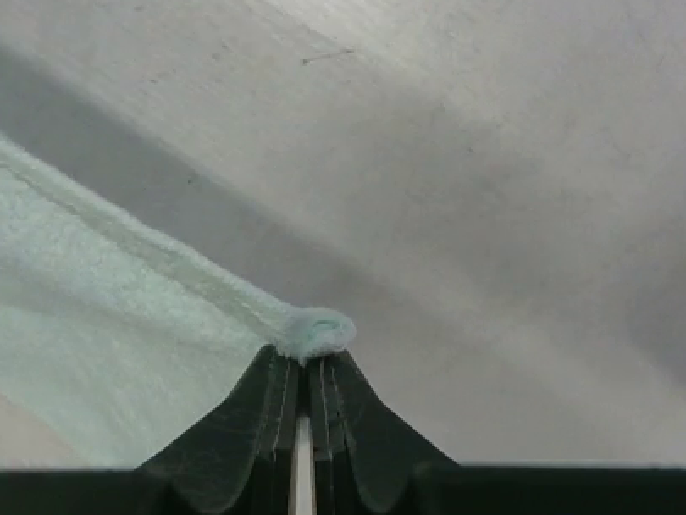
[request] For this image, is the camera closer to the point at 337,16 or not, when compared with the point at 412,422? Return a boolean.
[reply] True
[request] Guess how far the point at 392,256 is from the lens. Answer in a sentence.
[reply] Its depth is about 288 mm.
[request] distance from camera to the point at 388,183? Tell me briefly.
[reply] Around 281 mm.
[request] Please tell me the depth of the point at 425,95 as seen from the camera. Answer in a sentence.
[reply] Its depth is about 272 mm.
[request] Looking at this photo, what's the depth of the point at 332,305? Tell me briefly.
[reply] Approximately 294 mm.
